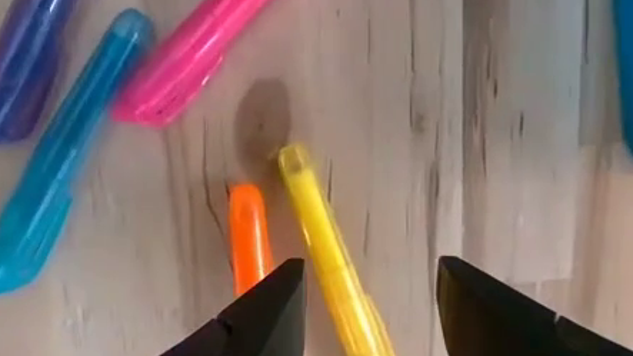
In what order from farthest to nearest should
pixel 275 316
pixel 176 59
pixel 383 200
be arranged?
1. pixel 383 200
2. pixel 176 59
3. pixel 275 316

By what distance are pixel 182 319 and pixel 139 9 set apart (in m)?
0.09

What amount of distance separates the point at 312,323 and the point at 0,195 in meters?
0.10

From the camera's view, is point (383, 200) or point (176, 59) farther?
point (383, 200)

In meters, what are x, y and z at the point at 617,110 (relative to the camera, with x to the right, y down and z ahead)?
(0.109, -0.024, 0.162)

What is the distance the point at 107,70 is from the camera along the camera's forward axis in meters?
0.13

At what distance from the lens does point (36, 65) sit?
4.95 inches

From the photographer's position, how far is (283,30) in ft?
0.47

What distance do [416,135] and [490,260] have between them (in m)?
0.05

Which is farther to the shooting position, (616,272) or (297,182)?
(616,272)

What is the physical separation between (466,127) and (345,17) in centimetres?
5.4

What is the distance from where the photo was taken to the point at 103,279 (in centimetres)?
14.1

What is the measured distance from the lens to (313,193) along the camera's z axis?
0.14 metres

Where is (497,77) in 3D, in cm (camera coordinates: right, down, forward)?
(6.1, -3.4, 15.4)

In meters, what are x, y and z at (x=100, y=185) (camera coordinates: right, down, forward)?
(-0.064, 0.002, 0.139)

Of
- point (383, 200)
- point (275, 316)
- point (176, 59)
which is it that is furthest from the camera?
point (383, 200)

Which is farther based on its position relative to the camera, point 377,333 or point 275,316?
point 377,333

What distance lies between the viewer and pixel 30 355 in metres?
0.14

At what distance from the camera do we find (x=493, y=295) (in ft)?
0.27

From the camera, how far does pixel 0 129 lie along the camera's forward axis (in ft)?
0.41

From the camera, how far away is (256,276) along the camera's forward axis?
141 mm

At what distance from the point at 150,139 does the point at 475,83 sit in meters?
0.10

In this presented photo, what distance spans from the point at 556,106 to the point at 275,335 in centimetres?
13.5
